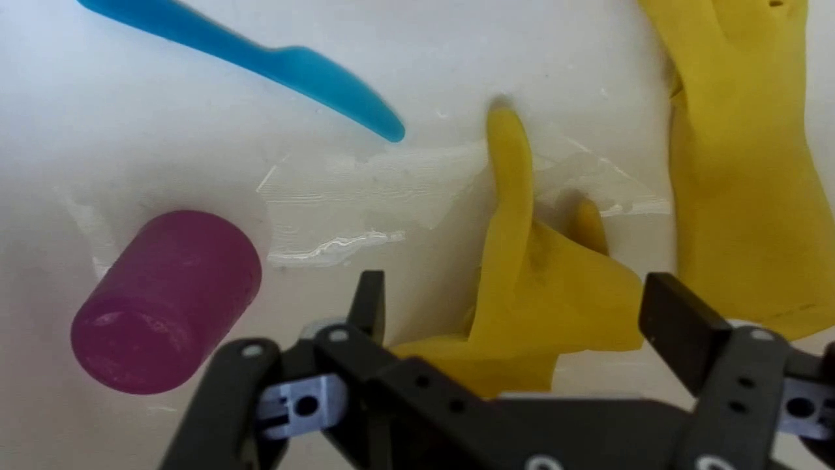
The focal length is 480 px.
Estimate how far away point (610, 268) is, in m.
0.27
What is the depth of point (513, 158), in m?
0.26
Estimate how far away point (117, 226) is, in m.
0.28
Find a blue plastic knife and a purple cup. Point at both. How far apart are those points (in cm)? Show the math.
Blue plastic knife: at (273, 62), depth ≈ 24.8 cm
Purple cup: at (169, 294), depth ≈ 22.0 cm
Offset in the image plane ≈ 12.4 cm
Depth offset = 24.8 - 22.0 = 2.8 cm
Distance = √(offset in the image plane² + depth offset²) = √(12.4² + 2.8²) = 12.7 cm
